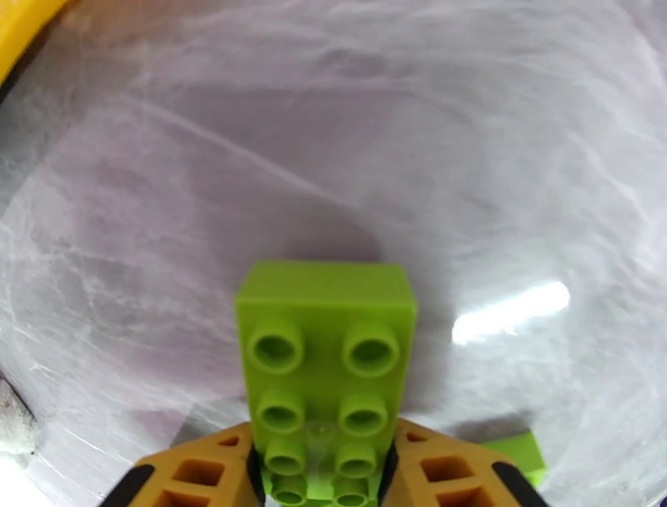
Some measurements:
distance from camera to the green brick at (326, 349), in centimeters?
6.1 cm

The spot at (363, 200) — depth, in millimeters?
76 mm

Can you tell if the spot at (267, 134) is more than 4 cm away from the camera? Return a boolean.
true

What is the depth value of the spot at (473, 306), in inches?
3.2 in

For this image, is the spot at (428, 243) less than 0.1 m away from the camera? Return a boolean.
true

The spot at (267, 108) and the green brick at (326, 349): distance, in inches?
2.0 in

